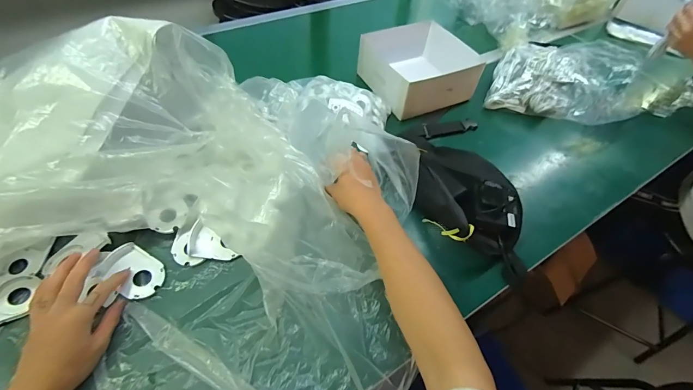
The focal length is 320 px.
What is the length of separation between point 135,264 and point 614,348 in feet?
5.603

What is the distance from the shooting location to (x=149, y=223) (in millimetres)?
470

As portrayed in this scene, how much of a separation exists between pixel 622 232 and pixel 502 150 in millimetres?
1098

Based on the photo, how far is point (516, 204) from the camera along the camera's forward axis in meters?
0.526

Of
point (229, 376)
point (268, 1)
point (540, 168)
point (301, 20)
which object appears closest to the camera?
point (229, 376)

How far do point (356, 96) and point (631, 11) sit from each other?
1.102 metres

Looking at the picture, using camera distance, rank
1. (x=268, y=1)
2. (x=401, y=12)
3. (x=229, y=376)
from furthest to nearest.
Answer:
1. (x=268, y=1)
2. (x=401, y=12)
3. (x=229, y=376)

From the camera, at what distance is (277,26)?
909 millimetres

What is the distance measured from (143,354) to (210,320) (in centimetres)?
8.3

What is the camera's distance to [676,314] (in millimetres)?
1200

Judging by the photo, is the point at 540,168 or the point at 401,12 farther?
the point at 401,12

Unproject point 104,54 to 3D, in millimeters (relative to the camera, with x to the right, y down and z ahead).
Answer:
(-341, -198, 454)

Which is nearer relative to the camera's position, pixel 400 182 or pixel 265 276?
pixel 265 276

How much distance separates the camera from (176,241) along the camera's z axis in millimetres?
481

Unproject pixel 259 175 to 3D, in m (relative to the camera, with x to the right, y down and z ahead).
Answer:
(-0.136, -0.031, 0.499)

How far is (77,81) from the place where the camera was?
16.52 inches

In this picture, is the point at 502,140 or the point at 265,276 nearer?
the point at 265,276

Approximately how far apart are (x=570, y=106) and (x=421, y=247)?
542mm

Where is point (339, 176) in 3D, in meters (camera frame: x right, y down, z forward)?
(-0.011, -0.029, 0.502)

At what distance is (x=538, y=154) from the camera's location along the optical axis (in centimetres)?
68.6

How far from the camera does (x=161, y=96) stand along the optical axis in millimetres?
489

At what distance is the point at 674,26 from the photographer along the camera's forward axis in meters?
0.759

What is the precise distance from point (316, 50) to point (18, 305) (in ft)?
3.176
